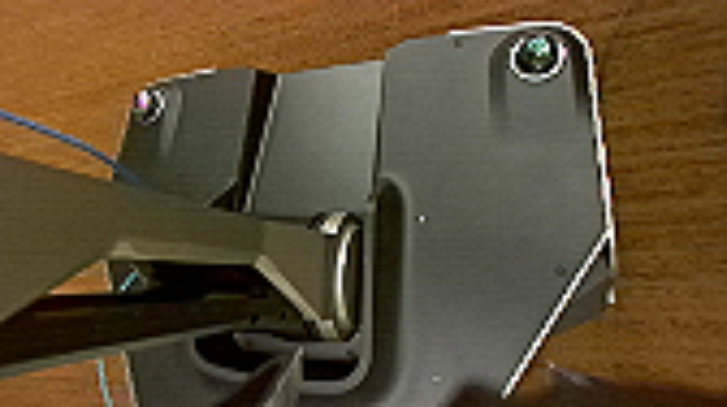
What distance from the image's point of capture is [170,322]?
8.71 inches

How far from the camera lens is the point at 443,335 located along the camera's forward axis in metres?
0.366

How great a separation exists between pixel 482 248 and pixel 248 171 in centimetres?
31.5

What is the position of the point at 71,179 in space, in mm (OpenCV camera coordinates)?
(-121, -10, 162)

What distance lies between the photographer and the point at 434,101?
44.5 centimetres

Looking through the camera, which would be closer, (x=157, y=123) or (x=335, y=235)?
(x=335, y=235)

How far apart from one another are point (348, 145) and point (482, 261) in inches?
8.83

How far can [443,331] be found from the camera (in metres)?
0.367

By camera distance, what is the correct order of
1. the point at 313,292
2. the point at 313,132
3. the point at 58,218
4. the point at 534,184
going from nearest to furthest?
1. the point at 58,218
2. the point at 313,292
3. the point at 534,184
4. the point at 313,132

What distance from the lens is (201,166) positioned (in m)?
0.531

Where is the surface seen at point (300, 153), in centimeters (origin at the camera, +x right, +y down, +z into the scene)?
(-8.3, -6.7, 52.4)

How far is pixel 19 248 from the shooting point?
14.4 cm

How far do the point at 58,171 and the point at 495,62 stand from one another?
41.2 cm

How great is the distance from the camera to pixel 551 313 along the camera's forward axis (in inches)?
13.64

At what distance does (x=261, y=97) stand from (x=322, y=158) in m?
0.137

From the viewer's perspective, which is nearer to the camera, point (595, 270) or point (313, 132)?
point (595, 270)

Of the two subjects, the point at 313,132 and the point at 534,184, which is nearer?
the point at 534,184

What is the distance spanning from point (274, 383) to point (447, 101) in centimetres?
39.1

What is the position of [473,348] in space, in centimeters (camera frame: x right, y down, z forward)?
(10.1, 13.2, 35.6)

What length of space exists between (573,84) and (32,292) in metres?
0.455

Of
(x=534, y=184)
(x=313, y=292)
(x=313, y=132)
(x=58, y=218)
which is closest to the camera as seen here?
(x=58, y=218)

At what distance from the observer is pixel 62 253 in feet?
0.509

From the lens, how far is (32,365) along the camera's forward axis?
0.509 ft
